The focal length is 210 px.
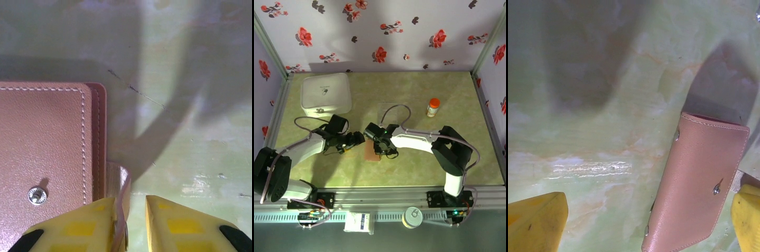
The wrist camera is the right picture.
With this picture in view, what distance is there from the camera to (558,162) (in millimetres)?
111

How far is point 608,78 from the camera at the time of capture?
0.363 feet

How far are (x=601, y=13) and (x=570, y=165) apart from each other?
79mm

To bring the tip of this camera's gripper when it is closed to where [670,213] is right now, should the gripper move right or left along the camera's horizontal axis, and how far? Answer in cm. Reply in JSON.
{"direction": "right", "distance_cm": 1.8}

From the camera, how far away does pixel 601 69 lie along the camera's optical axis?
0.353 feet

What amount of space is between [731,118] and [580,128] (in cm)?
12.8

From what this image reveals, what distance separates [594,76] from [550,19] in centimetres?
3.1

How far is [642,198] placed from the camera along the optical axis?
0.148 metres

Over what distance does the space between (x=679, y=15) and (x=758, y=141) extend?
0.157m

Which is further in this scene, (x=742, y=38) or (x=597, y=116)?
(x=742, y=38)

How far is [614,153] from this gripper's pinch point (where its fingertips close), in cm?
3.8

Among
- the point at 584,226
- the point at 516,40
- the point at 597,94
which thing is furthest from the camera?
the point at 584,226

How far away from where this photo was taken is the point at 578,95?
10.6 centimetres

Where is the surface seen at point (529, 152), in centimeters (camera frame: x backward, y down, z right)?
(-10.2, 1.3, -5.1)

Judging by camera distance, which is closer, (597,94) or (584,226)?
(597,94)

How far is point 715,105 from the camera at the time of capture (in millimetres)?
157

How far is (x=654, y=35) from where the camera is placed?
0.116 meters

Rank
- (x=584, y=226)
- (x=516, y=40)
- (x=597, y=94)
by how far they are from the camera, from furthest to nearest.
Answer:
1. (x=584, y=226)
2. (x=597, y=94)
3. (x=516, y=40)

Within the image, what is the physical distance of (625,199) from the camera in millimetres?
140

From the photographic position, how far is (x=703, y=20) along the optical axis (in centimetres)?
12.9

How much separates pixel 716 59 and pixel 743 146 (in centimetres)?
7.3

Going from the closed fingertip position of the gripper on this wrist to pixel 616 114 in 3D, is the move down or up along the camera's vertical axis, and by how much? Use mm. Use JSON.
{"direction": "up", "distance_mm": 36}

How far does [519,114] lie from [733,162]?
0.149 m

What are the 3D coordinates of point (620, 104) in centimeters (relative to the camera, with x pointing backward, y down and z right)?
(-11.9, -1.2, -0.7)

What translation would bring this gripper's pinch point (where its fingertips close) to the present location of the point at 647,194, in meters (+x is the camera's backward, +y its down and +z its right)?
(-0.054, 0.020, 0.002)

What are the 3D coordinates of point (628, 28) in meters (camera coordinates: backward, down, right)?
(-0.108, -0.051, -0.003)

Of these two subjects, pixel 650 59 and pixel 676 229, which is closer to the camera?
pixel 650 59
